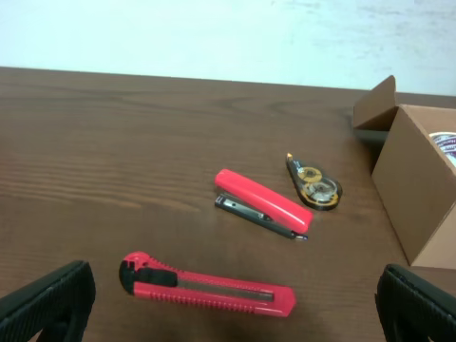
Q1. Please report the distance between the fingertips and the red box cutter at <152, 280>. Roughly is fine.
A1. 173mm

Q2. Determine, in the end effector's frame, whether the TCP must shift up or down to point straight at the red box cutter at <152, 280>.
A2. down

